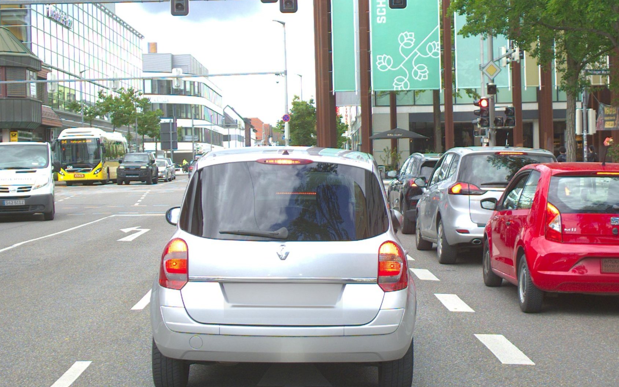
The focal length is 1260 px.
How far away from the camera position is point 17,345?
9987mm

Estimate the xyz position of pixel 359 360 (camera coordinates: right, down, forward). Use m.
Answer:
(0.30, 0.99, 7.50)

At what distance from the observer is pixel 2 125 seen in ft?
240

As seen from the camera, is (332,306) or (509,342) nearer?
(332,306)

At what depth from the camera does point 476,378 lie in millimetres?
8640

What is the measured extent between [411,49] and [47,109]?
76.5 feet

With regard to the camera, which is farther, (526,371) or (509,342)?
(509,342)

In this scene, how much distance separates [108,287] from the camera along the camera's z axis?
14.2m

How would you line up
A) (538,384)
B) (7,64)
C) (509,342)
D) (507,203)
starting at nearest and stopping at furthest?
(538,384)
(509,342)
(507,203)
(7,64)

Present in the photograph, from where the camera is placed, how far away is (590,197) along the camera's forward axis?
11873 millimetres

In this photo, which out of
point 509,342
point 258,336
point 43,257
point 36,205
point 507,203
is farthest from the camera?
point 36,205

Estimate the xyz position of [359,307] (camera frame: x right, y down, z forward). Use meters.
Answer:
(0.30, 0.68, 7.52)

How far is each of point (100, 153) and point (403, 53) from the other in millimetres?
19602

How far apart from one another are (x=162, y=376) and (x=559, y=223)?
5.38 metres

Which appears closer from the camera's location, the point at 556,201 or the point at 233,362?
the point at 233,362

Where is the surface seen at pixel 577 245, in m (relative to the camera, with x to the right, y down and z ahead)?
(2.51, 0.48, 11.78)

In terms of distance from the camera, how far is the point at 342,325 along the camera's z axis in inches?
294

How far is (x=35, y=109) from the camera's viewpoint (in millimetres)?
73485

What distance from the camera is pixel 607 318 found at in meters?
12.0

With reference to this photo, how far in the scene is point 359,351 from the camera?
24.6 feet

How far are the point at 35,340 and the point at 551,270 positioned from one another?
476cm

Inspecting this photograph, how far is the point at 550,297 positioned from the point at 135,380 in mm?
4941

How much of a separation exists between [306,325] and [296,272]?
341 millimetres
